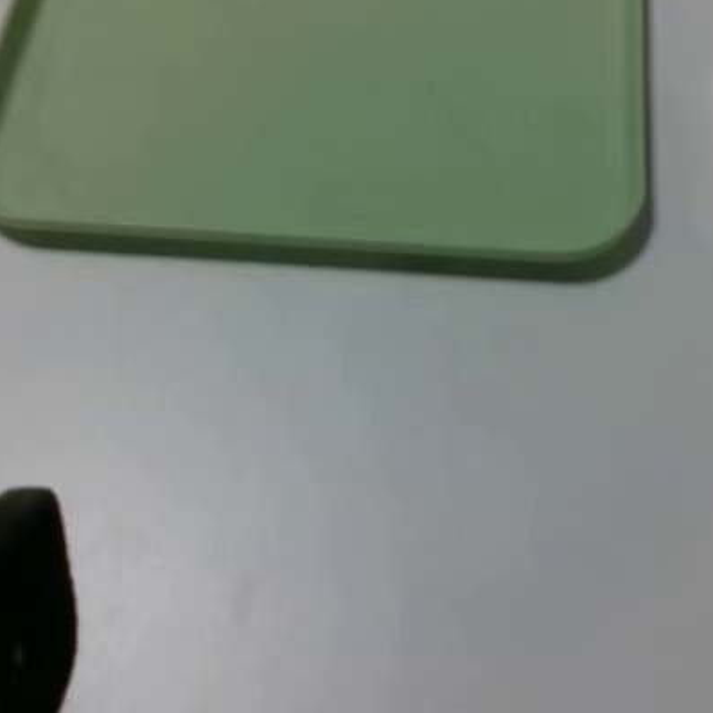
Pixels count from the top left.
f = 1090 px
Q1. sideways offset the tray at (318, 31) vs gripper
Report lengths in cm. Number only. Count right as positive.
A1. -4.4

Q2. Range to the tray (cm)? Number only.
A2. 40.9

